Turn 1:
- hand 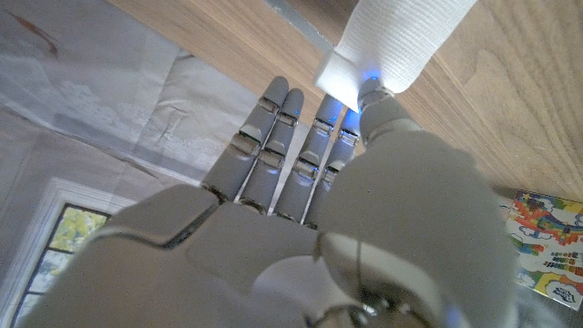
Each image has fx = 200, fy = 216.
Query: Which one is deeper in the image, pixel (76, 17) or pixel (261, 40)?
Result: Pixel (76, 17)
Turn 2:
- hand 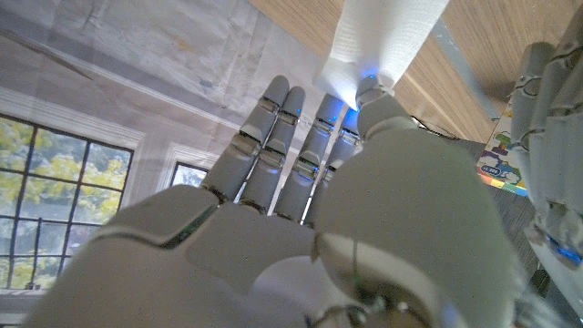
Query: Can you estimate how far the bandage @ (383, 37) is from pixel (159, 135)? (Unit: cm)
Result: Approx. 36.7 cm
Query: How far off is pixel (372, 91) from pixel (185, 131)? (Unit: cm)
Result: Approx. 35.0 cm
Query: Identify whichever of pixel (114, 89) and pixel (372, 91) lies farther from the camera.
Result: Pixel (114, 89)
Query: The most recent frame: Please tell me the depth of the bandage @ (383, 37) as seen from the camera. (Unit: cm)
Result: Approx. 10.3 cm
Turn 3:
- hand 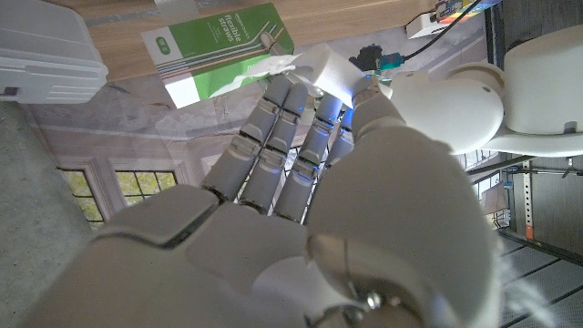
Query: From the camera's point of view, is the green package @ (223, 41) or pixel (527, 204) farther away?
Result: Pixel (527, 204)
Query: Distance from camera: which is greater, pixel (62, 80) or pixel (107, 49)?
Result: Pixel (107, 49)
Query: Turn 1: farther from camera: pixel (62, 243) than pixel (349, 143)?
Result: Yes
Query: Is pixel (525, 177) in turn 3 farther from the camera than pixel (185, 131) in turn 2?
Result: Yes
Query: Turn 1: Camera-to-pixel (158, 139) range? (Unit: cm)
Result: Approx. 35.3 cm
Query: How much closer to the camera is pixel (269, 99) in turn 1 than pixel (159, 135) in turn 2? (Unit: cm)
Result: 22.0 cm
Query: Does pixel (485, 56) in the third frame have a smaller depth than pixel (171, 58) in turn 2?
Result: No
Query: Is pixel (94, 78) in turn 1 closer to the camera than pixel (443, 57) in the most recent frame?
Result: Yes
